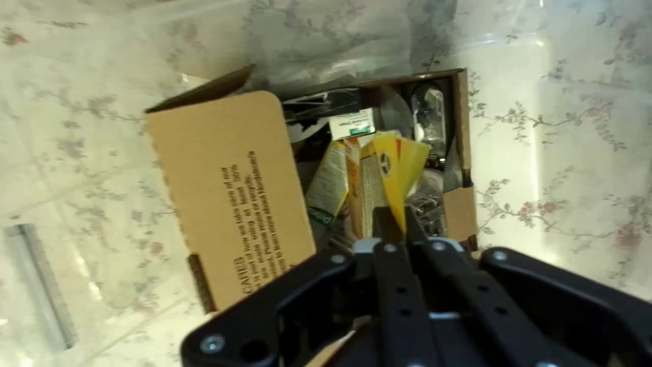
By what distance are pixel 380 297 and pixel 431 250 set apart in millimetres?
38

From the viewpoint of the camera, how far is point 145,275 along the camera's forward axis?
612 millimetres

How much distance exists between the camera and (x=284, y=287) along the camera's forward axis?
10.4 cm

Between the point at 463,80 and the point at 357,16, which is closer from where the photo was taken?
the point at 463,80

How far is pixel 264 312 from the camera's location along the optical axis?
9.5 centimetres

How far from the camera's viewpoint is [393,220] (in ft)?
0.501

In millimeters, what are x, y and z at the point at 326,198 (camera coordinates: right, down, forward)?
(-3, 15, 453)

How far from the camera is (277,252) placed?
1.012 ft

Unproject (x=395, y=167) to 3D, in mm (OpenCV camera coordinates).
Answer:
(28, -8, 157)

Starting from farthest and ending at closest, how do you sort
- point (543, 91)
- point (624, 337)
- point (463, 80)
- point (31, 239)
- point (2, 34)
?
point (31, 239) → point (2, 34) → point (543, 91) → point (463, 80) → point (624, 337)

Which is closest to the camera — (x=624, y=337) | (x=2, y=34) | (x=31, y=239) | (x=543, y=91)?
(x=624, y=337)

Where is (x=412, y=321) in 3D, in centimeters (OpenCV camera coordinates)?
(1.9, 3.1, 8.5)

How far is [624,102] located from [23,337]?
3.294 feet

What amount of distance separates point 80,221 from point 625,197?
0.767 metres

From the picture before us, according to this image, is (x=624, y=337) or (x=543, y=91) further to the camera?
(x=543, y=91)

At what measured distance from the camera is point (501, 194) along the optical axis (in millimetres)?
463

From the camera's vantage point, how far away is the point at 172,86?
0.512 metres

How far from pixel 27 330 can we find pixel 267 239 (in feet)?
2.198

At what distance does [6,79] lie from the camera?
0.553 metres

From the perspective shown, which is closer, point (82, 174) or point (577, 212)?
point (577, 212)

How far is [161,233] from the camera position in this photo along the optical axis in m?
0.586

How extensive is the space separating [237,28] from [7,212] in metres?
0.505

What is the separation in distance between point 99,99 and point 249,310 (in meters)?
0.562
